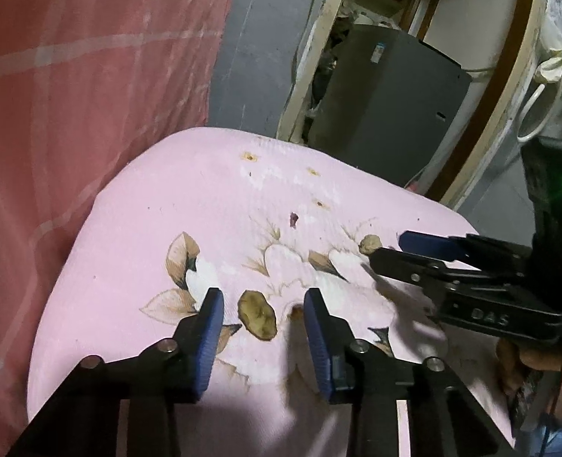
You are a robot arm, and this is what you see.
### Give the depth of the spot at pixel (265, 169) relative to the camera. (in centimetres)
22.1 cm.

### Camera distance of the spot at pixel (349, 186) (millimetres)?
274 mm.

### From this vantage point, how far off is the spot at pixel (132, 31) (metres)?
0.121 m.

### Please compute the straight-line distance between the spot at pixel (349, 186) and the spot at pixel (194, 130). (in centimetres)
17.5 cm.

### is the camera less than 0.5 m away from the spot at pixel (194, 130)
Yes.

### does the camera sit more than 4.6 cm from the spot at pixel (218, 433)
Yes.

